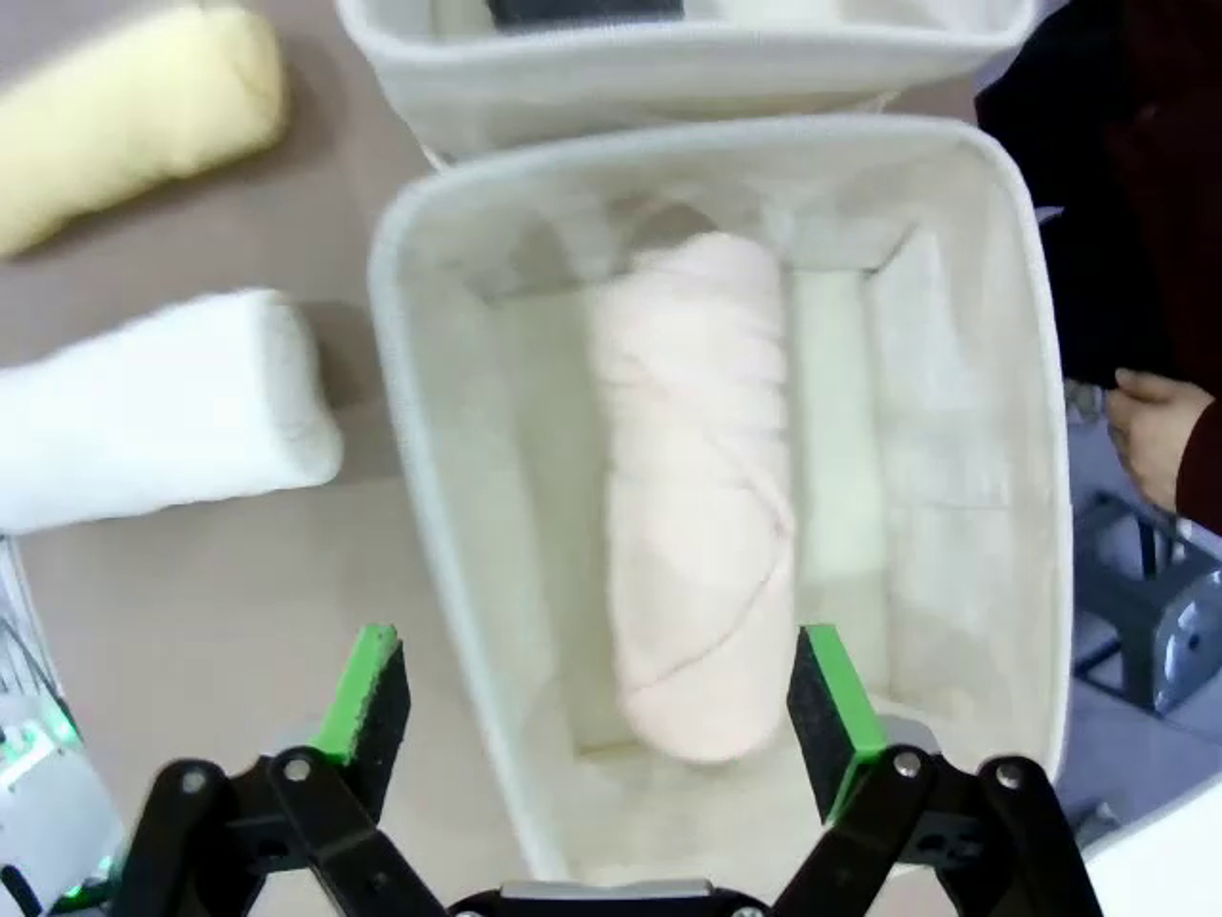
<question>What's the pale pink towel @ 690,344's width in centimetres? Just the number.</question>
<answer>7.2</answer>
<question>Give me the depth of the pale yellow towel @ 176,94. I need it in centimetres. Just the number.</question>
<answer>21.3</answer>
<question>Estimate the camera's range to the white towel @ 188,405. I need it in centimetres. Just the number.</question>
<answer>23.3</answer>
